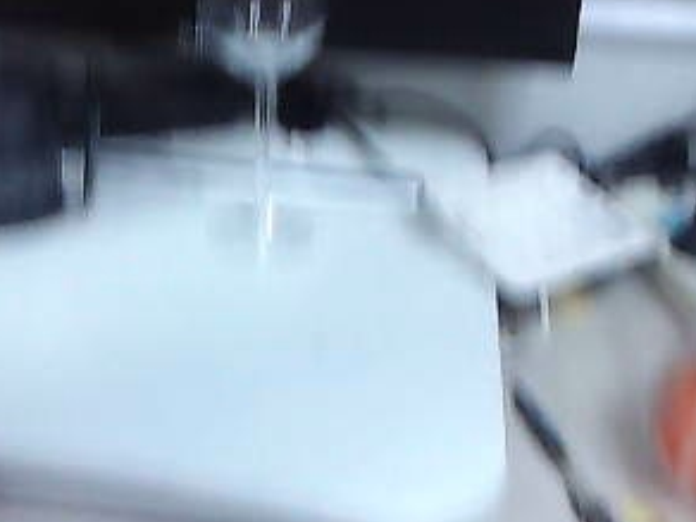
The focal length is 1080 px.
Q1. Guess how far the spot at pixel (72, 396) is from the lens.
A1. About 0.550 m from the camera.

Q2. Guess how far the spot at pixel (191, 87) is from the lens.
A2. About 0.842 m from the camera.

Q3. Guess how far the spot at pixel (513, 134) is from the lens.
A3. About 0.894 m from the camera.

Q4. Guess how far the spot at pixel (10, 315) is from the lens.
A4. About 0.612 m from the camera.

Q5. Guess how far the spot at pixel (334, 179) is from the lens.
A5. About 0.772 m from the camera.

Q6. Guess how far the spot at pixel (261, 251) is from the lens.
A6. About 0.693 m from the camera.

